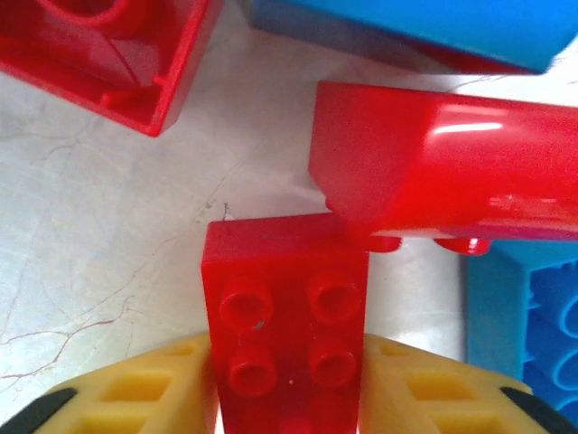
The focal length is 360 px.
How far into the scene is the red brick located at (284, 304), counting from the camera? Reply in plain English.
From the lens, the red brick located at (284, 304) is about 6.7 centimeters away.
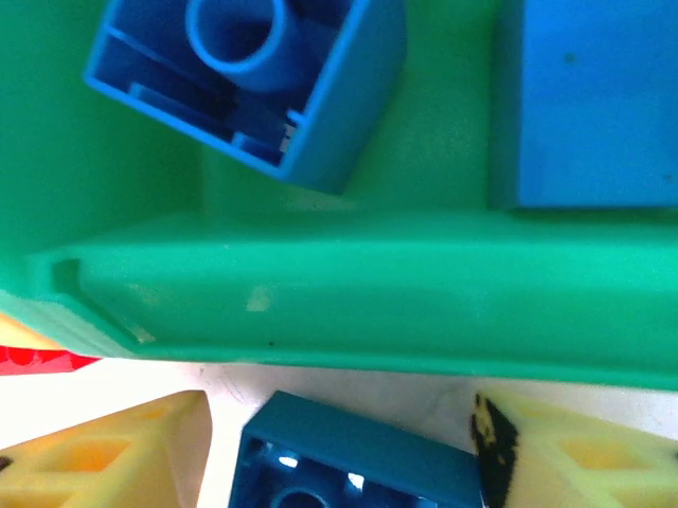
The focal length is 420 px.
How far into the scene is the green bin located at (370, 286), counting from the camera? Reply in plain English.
From the lens, the green bin located at (370, 286) is about 5.4 centimeters away.
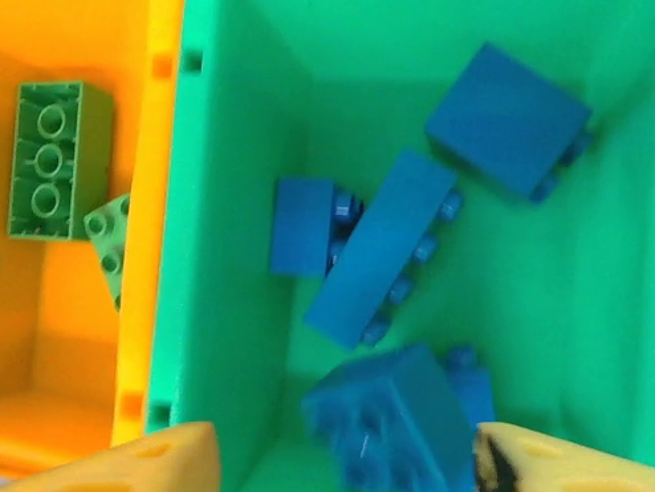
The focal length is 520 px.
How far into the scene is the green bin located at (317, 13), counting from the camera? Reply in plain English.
From the lens, the green bin located at (317, 13) is about 15.4 centimeters away.
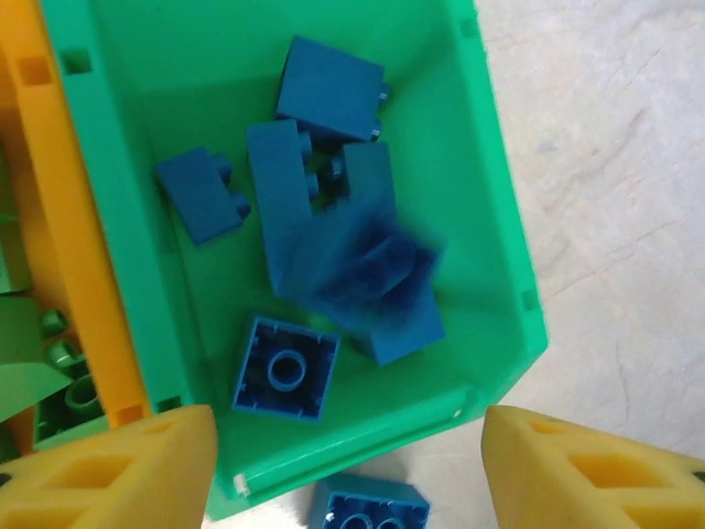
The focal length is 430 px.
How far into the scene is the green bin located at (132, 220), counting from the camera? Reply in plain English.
From the lens, the green bin located at (132, 220) is about 10.8 centimeters away.
